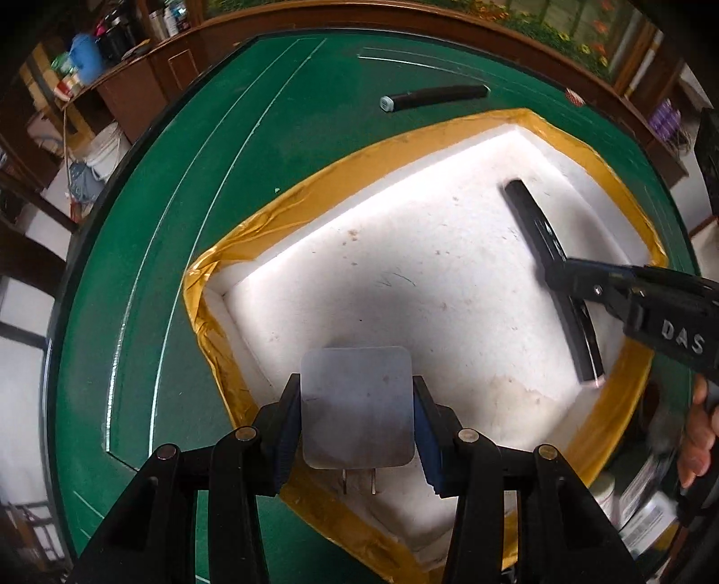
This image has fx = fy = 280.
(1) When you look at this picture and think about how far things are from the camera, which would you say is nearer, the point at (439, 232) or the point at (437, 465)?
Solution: the point at (437, 465)
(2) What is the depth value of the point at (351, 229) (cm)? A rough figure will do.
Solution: 16 cm
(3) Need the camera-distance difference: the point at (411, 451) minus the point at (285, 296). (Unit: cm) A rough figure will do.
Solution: -5 cm
